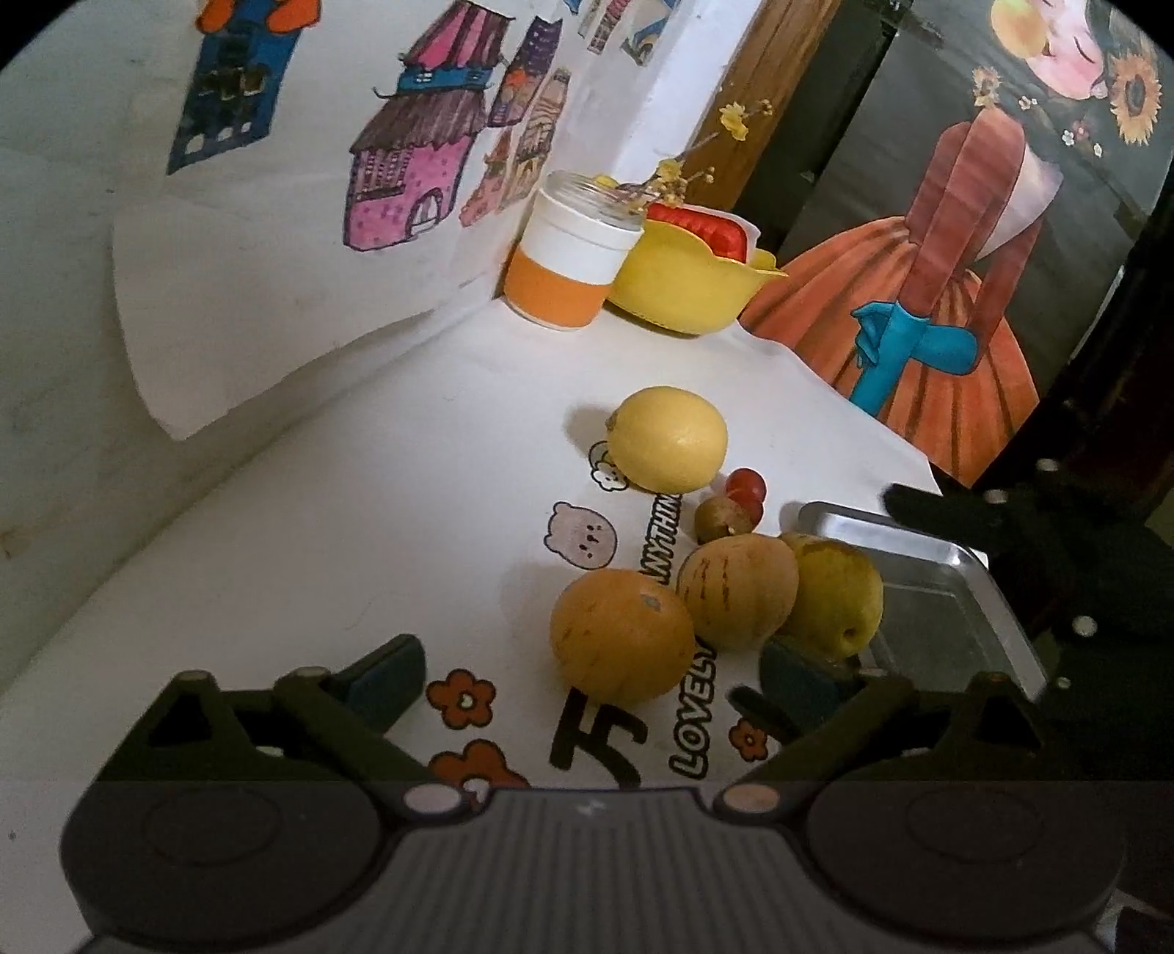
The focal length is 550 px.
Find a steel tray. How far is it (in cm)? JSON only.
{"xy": [947, 624], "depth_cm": 30.7}
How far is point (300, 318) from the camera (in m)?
0.166
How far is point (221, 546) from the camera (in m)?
0.154
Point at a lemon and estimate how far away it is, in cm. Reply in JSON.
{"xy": [666, 435], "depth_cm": 25.4}
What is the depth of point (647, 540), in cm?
25.6
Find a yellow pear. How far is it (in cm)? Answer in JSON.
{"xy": [837, 610], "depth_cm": 20.8}
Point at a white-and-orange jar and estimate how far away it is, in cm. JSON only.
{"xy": [580, 233], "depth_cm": 34.2}
